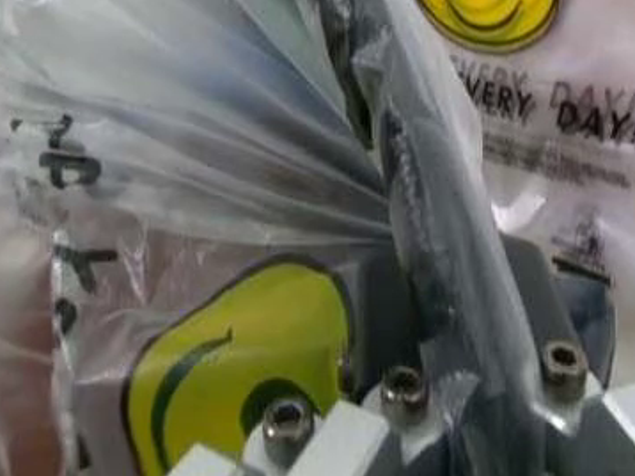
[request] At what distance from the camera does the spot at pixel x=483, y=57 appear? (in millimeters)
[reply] 375mm.
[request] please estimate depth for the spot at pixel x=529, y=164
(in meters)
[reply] 0.373m.
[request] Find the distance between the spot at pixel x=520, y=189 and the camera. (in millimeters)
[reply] 384mm.
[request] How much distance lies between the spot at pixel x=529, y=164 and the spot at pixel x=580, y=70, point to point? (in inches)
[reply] 2.3in.
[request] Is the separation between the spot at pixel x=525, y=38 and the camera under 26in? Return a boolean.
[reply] True
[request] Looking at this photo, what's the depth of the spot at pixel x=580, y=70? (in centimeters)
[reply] 33.0cm.
